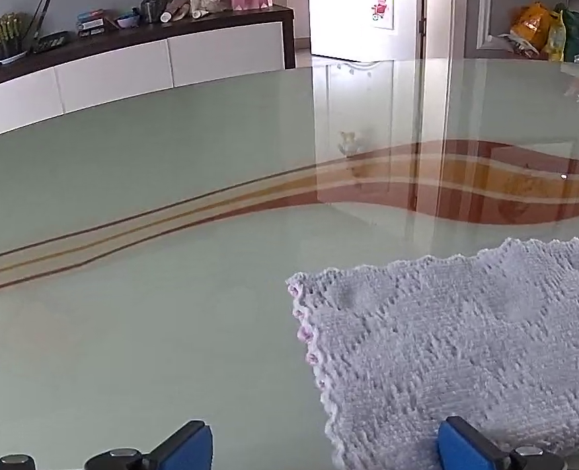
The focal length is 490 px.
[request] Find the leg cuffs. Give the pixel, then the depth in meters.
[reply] Not in the image
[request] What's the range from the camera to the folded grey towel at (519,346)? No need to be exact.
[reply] 0.17 m
